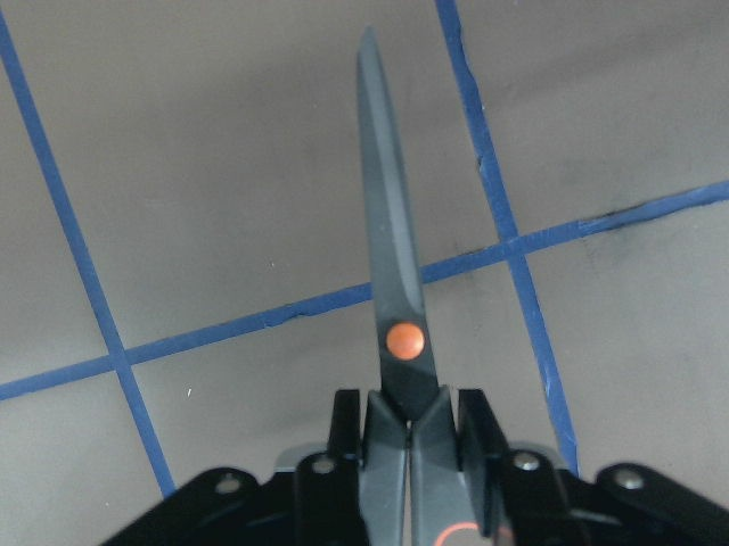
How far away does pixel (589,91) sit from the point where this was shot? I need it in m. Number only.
0.275

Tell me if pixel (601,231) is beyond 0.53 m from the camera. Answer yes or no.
No.

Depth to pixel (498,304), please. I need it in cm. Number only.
29.5

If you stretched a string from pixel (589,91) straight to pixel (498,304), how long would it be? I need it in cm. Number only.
12.1

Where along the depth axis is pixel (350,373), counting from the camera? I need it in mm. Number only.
307

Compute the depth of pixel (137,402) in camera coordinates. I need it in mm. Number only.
318

